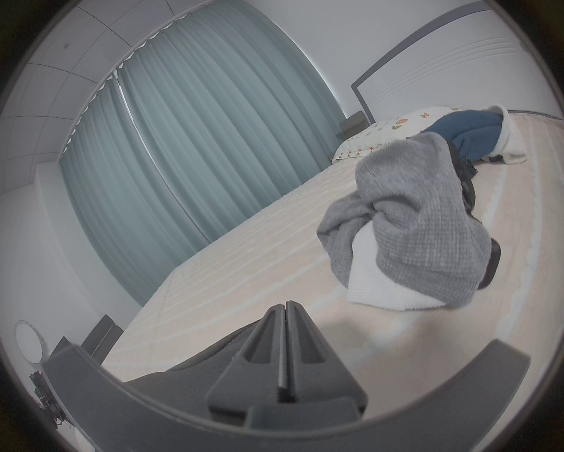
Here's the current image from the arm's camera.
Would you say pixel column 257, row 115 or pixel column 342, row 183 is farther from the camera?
pixel column 257, row 115
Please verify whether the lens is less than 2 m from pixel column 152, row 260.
yes
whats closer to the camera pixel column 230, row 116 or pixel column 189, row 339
pixel column 189, row 339
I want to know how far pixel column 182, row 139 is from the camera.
1.059 m
